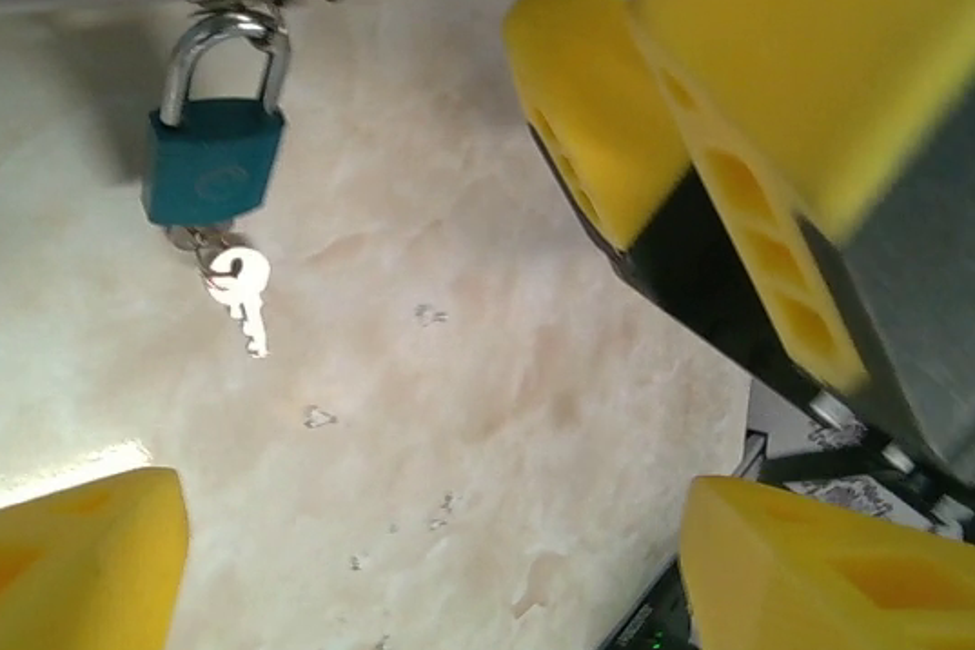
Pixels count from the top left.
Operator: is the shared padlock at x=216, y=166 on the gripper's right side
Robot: no
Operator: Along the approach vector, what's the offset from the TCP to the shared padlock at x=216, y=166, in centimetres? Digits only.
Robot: 5.8
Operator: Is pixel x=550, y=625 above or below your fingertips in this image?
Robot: below
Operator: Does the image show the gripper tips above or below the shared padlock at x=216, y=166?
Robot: below
